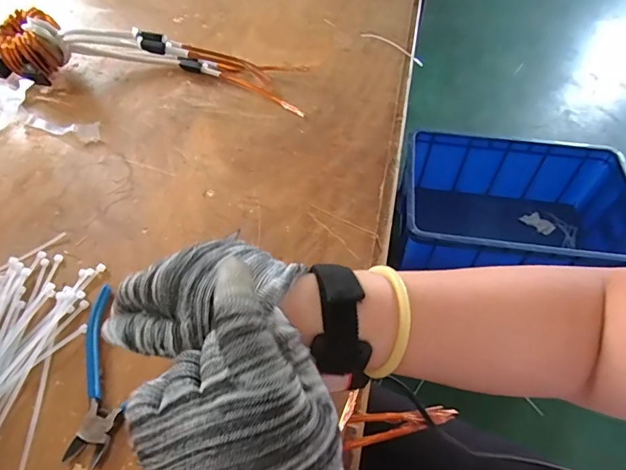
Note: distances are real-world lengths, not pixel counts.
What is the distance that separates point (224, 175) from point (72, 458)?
30.7 cm

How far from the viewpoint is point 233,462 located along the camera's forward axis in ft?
0.553

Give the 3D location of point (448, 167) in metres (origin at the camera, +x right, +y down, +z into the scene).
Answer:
(0.420, -0.208, 1.364)

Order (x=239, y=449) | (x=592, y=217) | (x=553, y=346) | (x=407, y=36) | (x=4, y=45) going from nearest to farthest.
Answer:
(x=239, y=449)
(x=553, y=346)
(x=4, y=45)
(x=407, y=36)
(x=592, y=217)

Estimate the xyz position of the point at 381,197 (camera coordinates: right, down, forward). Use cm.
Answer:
(7.6, -4.2, 49.0)

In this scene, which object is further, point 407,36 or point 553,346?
point 407,36

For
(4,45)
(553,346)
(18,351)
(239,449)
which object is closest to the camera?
(239,449)

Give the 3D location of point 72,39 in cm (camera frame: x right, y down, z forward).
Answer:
(-32.4, -26.3, 58.3)

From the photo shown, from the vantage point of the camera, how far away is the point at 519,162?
1.311 meters

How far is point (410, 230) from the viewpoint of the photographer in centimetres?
107.2

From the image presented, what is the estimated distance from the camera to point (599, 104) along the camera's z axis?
1.750 metres

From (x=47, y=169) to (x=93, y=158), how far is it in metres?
0.051

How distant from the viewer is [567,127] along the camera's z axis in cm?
166.1

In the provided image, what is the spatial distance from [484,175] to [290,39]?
897 mm

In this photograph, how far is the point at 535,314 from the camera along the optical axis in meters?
0.276

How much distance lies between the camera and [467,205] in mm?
1410

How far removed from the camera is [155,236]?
450 mm

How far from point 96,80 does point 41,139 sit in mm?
135

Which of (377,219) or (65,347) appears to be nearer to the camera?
(65,347)

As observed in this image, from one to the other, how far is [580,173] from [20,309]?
139.3cm

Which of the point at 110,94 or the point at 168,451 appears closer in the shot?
the point at 168,451

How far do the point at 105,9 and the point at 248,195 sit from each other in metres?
0.513

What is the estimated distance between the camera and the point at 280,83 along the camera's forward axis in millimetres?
611
